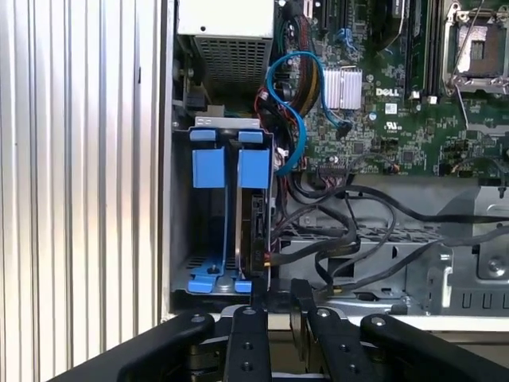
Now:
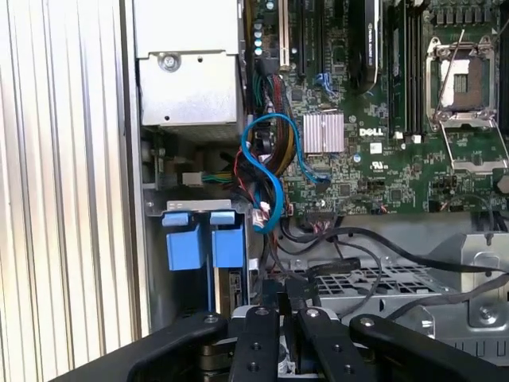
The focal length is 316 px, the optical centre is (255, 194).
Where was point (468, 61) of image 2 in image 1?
[486, 29]
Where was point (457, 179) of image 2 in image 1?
[469, 144]
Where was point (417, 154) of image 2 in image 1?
[430, 117]
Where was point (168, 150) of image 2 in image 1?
[195, 74]
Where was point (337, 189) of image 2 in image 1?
[351, 147]
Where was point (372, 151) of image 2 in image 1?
[387, 111]
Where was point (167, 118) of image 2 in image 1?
[203, 28]
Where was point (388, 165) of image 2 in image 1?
[402, 126]
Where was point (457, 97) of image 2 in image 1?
[473, 63]
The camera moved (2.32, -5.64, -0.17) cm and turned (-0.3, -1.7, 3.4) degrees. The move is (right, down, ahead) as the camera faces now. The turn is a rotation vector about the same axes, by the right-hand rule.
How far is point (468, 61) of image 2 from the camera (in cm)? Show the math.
Match in image 1: (486, 29)
Lens distortion: small
Without the rotation = (486, 29) rotated by (0.3, 1.7, -3.4) degrees = (491, 9)
Parallax in y = 9 - 61 = -52 px
Pixels from centre = 9 - 194 = -185 px
Depth = (focal length * move down - pixels from centre * move ahead) / parallax = (316 * (-5.64) - (-185) * (-0.17)) / (-52) = (-1782.24 - 31.45) / (-52) = -1813.69 / (-52) = 34.9 cm
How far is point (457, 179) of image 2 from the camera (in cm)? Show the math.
Match in image 1: (469, 144)
Lens distortion: small
Without the rotation = (469, 144) rotated by (0.3, 1.7, -3.4) degrees = (480, 128)
Parallax in y = 128 - 179 = -51 px
Pixels from centre = 128 - 194 = -66 px
Depth = (focal length * move down - pixels from centre * move ahead) / parallax = (316 * (-5.64) - (-66) * (-0.17)) / (-51) = (-1782.24 - 11.22) / (-51) = -1793.46 / (-51) = 35.2 cm
